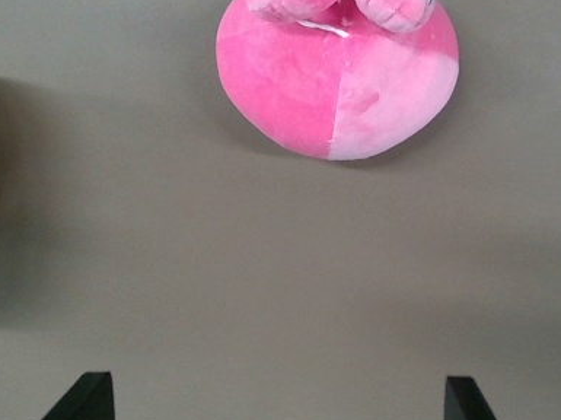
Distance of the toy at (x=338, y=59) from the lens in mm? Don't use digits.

Three hundred seventy-four millimetres.

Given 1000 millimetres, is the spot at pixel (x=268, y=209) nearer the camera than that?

Yes.

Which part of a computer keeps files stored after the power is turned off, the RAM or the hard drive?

The hard drive

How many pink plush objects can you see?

There is one pink plush object.

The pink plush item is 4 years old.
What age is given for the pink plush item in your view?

4 years

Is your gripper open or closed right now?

Your gripper is open.

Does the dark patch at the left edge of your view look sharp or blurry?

Blurry

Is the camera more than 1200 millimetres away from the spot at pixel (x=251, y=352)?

No.

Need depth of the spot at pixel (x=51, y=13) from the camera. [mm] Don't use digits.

Five hundred twenty-seven millimetres.

